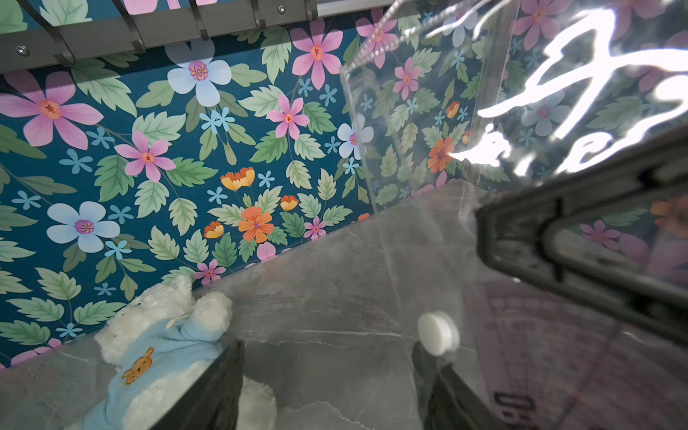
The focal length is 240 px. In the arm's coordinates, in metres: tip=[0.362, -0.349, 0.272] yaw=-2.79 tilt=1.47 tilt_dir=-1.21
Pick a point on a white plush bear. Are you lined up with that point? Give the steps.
White plush bear: pixel (158, 339)
Where the gripper would land, going straight down: below the picture
Error right in the picture ≈ -0.239 m
Error up in the picture ≈ 0.123 m
Picture right, in the arm's axes = (cos(yaw), sin(yaw)) = (cos(-2.79), sin(-2.79)) = (-0.939, -0.344)
Picture up, in the arm's axes = (-sin(yaw), cos(yaw)) = (0.344, -0.939)
Move = error right × picture right + error up × picture up = -0.239 × (-0.939, -0.344) + 0.123 × (0.344, -0.939) = (0.267, -0.033) m
New position = tip + move = (0.362, -0.349) + (0.267, -0.033) = (0.629, -0.382) m
Distance to move = √(0.267² + (-0.033)²) = 0.269 m
Lined up (within 0.02 m)? 0.269 ≥ 0.02, so no
